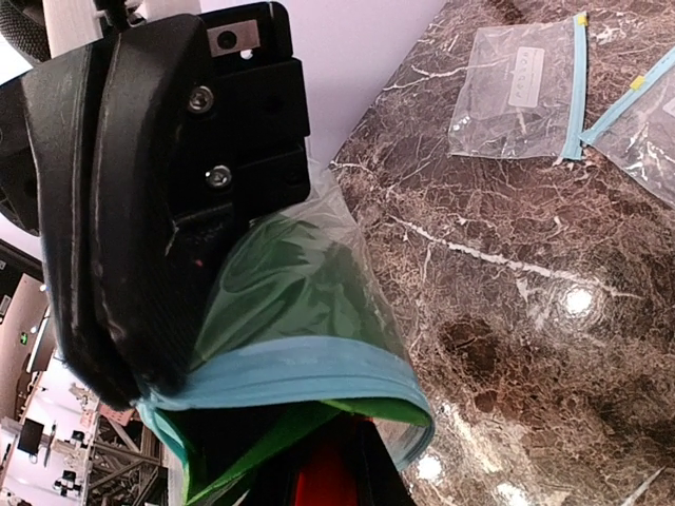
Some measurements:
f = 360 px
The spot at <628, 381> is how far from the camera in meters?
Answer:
0.141
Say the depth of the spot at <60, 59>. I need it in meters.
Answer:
0.060
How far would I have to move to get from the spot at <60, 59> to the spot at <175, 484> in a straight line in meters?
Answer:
0.740
